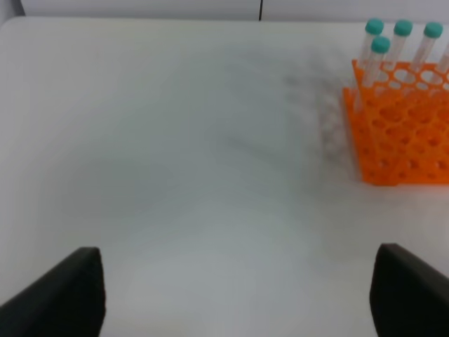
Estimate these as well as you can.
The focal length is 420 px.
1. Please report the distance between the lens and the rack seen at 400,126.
51.5 centimetres
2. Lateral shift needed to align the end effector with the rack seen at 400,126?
20.5 centimetres right
